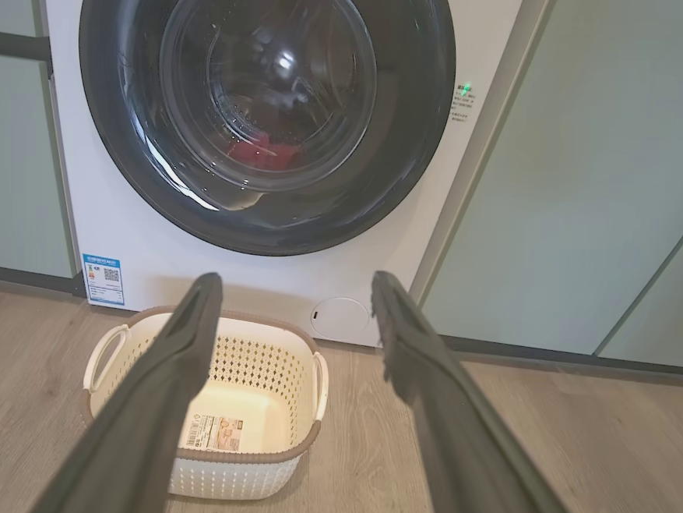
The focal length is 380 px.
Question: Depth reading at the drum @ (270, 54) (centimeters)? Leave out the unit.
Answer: 50.3

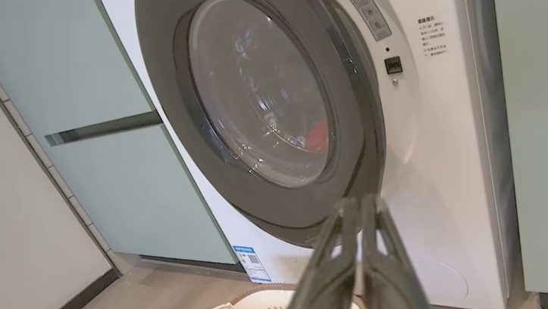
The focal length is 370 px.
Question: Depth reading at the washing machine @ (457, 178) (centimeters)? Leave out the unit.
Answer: 48.7

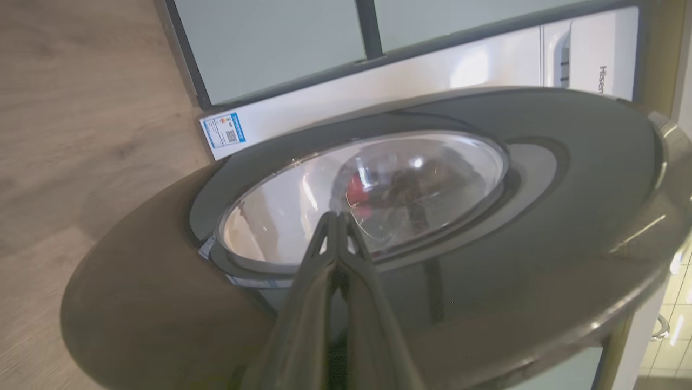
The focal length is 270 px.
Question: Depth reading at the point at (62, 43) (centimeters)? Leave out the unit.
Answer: 43.5

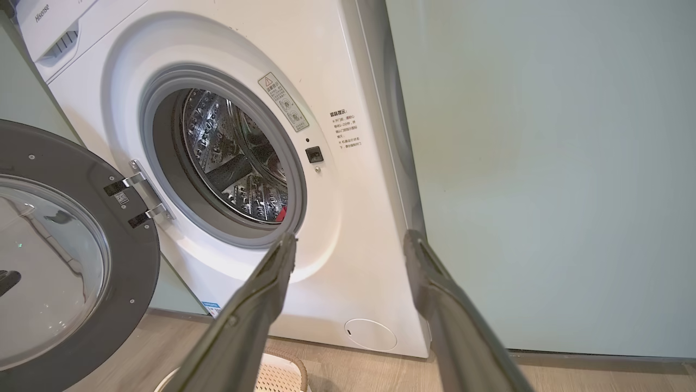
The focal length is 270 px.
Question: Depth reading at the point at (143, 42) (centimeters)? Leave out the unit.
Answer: 36.6

